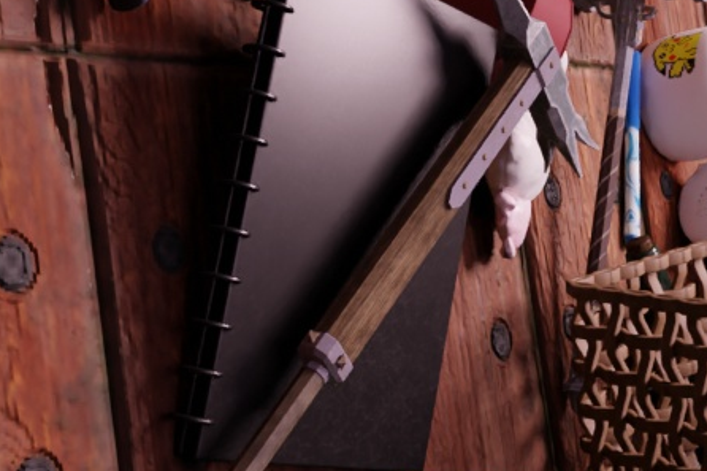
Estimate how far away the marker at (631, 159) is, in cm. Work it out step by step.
Edge pixels: (632, 54), (632, 241)
Real size parallel to the image plane ≈ 12.9 cm
Size in the image = 241 - 54 = 187 px
Focal length ≈ 1450 px
Distance = focal length * real size / size in the image = 1450 * 12.9 / 187 = 100.0 cm
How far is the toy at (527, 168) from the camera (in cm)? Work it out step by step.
Edge pixels: (565, 55), (497, 249)
Real size parallel to the image plane ≈ 11.8 cm
Size in the image = sqrt((565 - 497)^2 + (249 - 55)^2) = 206 px
Distance = focal length * real size / size in the image = 1450 * 11.8 / 206 = 83.1 cm
